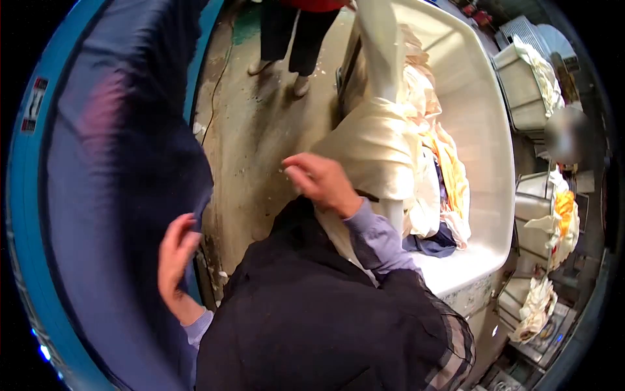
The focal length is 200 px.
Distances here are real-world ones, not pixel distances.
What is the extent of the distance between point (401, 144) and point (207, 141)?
1.12 meters

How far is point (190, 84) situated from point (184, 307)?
1.04 m

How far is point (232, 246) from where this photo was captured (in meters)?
1.18

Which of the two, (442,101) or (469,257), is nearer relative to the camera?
(469,257)

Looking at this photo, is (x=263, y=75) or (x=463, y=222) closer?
(x=463, y=222)

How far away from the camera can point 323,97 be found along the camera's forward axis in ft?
3.93

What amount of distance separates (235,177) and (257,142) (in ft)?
0.85

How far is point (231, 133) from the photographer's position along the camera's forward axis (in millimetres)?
1137

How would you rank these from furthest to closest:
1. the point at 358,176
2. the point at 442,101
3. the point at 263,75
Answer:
the point at 263,75
the point at 442,101
the point at 358,176

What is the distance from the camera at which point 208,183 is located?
2.481 feet

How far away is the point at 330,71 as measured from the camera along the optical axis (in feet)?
3.96

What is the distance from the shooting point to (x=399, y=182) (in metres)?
0.45

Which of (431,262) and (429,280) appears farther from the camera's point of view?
(431,262)

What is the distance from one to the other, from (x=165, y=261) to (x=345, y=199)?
318 mm

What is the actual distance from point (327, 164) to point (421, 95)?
69.6 centimetres

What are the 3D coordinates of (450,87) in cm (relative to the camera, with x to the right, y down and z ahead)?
(73.6, -60.8, 75.5)

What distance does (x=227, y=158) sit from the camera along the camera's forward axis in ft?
3.76

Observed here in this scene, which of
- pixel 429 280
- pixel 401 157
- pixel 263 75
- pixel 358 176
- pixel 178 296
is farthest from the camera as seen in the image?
pixel 263 75

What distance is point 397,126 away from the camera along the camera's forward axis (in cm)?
42.6

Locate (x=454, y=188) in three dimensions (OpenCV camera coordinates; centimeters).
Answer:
(65.5, -5.8, 76.8)

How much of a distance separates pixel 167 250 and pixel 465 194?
1.14 meters

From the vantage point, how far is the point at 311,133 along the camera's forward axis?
1.24 metres

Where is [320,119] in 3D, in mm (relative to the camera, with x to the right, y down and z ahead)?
(43, -531, 1229)
